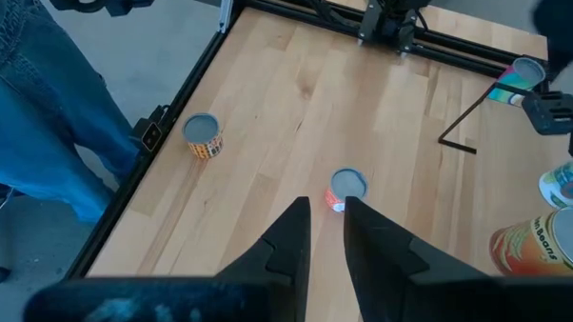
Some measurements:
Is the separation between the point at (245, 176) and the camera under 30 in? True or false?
True

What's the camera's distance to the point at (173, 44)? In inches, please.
Roughly 73.4 in

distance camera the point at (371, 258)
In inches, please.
Roughly 3.0 in

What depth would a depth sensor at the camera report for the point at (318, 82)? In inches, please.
Roughly 26.6 in

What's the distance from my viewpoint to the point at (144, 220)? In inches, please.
Roughly 20.8 in

